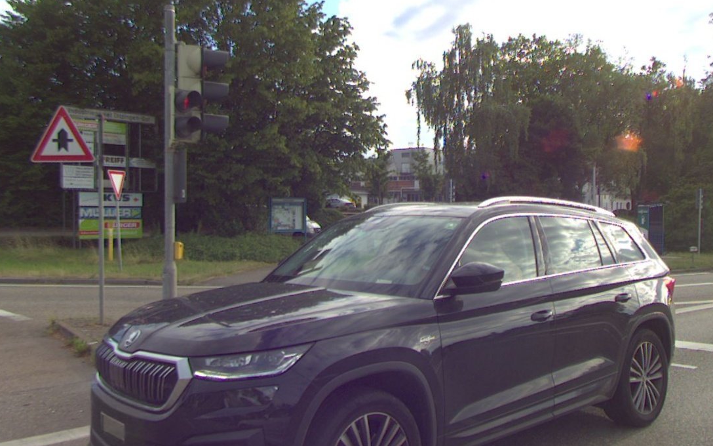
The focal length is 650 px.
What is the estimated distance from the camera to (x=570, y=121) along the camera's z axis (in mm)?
45474

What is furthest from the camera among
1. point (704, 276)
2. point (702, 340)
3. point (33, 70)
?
point (33, 70)

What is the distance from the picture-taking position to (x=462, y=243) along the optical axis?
3670 millimetres

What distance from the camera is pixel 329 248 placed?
474 centimetres

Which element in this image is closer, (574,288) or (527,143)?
(574,288)

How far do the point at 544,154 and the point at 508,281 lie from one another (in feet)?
145

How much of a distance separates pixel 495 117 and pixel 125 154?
80.4ft

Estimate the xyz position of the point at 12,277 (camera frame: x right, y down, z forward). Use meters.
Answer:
(-8.22, 1.24, 15.62)

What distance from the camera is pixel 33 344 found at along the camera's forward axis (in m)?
8.21

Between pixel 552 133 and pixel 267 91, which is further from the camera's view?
pixel 552 133

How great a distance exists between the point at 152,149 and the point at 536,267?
24539 mm

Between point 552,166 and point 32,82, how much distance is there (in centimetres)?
3367

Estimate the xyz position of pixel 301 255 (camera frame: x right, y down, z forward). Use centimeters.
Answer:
(-40, 23, 480)

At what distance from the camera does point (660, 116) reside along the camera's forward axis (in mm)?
63441

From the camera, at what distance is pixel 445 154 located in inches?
1821

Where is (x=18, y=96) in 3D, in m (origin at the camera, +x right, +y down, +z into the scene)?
(-11.98, -4.30, 23.15)

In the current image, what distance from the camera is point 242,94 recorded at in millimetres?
26224

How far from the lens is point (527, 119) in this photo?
43.0 meters

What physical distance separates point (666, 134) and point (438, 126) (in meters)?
31.5

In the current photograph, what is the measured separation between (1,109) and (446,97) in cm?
2815

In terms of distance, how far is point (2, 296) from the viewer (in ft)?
42.3

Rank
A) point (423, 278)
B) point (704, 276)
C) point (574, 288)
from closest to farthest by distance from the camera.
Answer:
point (423, 278)
point (574, 288)
point (704, 276)
